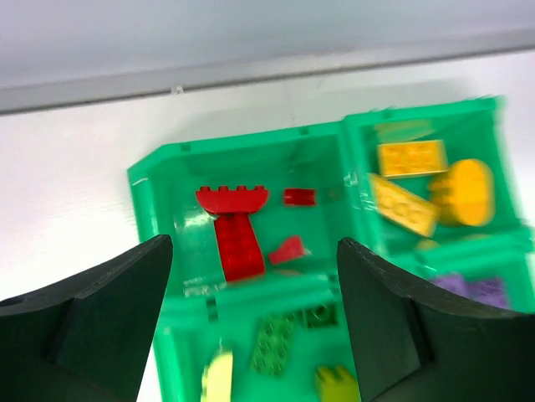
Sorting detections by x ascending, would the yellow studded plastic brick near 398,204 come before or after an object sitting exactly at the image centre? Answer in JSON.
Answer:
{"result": "after"}
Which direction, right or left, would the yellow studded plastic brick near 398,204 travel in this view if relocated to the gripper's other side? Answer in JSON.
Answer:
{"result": "left"}
